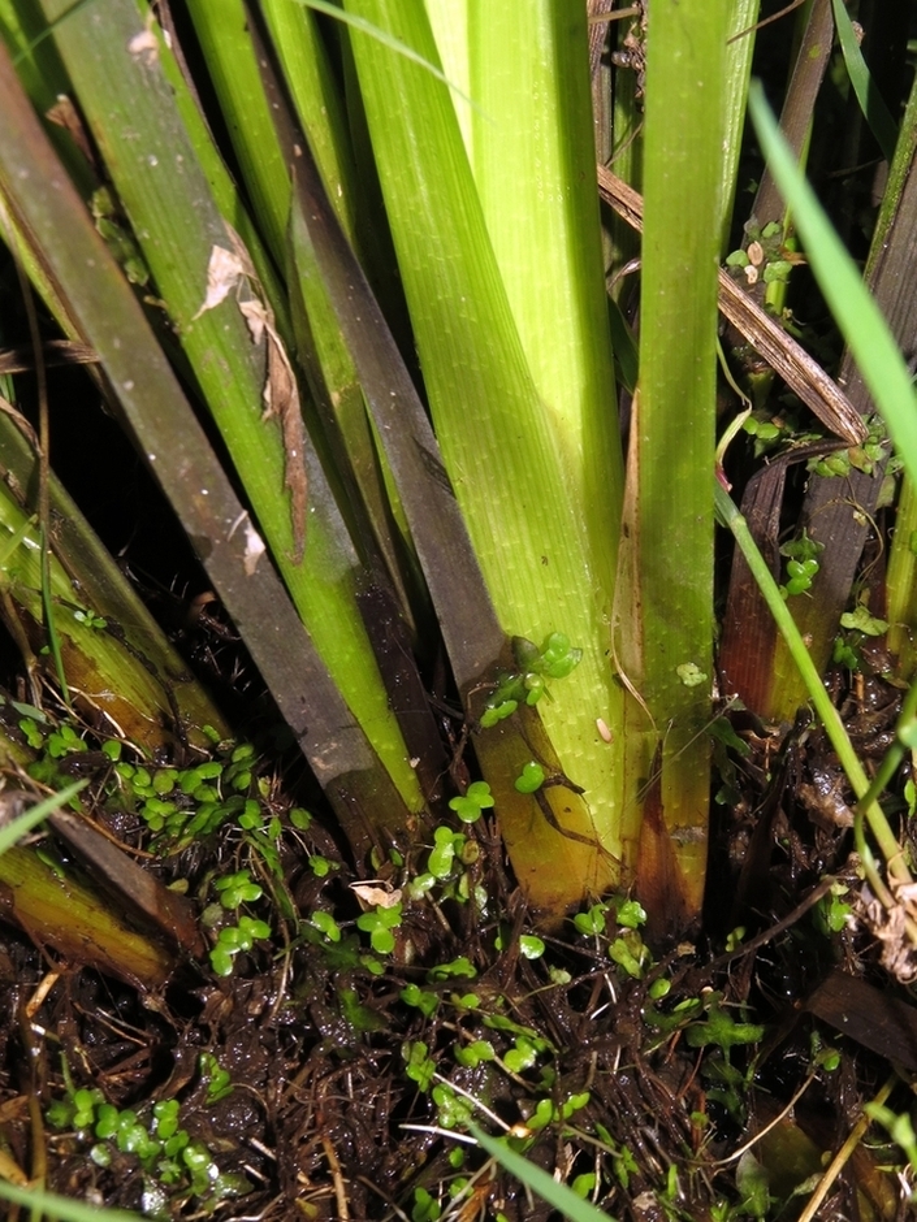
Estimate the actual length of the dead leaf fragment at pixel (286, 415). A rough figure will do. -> 5 cm
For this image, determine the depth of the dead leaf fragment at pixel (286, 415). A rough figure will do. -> 26 cm
